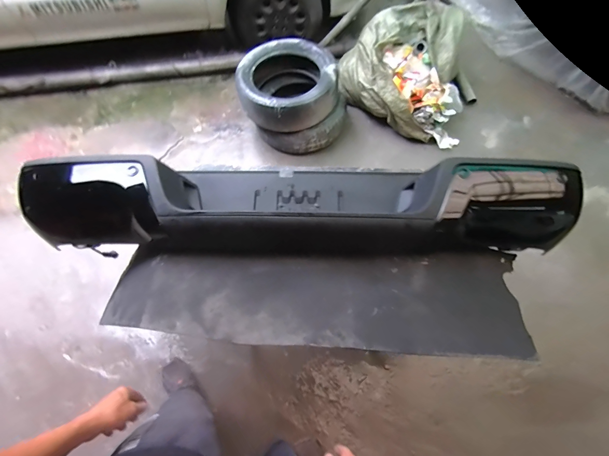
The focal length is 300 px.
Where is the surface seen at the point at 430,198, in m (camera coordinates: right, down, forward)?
(0.326, -0.076, 0.772)

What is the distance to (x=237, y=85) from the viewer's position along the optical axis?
4.949 feet

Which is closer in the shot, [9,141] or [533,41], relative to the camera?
[9,141]

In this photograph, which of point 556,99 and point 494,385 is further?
point 556,99

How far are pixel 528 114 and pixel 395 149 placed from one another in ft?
3.079

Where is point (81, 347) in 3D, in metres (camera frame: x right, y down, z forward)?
(-0.969, 0.520, 1.302)

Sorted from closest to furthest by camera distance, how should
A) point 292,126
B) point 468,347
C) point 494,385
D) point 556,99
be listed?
point 468,347, point 494,385, point 292,126, point 556,99

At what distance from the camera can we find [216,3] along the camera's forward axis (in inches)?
71.32

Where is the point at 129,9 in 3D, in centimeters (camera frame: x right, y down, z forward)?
(-98.5, -123.3, 168.4)

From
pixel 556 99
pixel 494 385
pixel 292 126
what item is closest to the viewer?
pixel 494 385

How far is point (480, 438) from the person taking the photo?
115.1 centimetres

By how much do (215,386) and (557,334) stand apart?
1505 millimetres

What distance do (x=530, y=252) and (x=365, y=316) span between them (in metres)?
1.260

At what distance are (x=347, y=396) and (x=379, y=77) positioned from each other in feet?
5.237

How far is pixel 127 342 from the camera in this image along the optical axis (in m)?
1.310

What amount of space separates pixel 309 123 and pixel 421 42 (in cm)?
87.3

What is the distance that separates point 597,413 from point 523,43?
86.59 inches

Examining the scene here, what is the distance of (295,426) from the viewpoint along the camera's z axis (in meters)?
1.198

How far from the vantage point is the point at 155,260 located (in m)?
0.864

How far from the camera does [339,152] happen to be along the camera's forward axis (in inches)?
70.70

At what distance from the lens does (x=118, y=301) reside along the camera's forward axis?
2.866 feet

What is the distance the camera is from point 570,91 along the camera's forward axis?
1.929 metres
